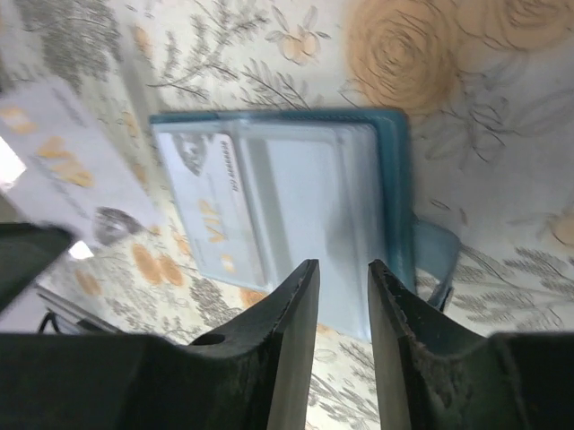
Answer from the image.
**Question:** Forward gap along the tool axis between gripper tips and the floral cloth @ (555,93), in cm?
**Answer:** 1.2 centimetres

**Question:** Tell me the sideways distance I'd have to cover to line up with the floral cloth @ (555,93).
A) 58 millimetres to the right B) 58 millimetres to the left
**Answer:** A

